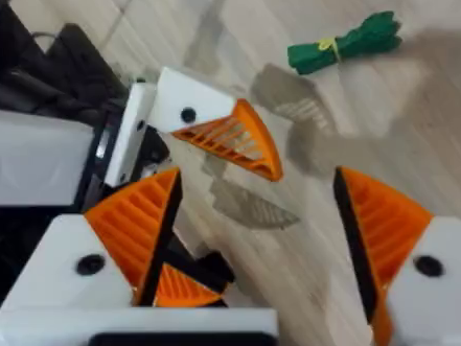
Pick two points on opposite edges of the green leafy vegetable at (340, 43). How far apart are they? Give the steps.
Physical size ≈ 9.9 cm
Edge pixels: (288, 58), (399, 27)
Apparent size = √((399 − 288)² + (58 − 27)²) = 115 px
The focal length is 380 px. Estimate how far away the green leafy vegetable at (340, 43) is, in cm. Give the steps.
Distance = focal length × physical size ÷ apparent size = 380 × 9.9 ÷ 115 = 32.7 cm
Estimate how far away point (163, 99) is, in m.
0.243
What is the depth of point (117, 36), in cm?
44.8
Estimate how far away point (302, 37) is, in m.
0.371
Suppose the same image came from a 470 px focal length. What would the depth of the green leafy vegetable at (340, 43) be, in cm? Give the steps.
Distance = focal length × physical size ÷ apparent size = 470 × 9.9 ÷ 115 = 40.5 cm
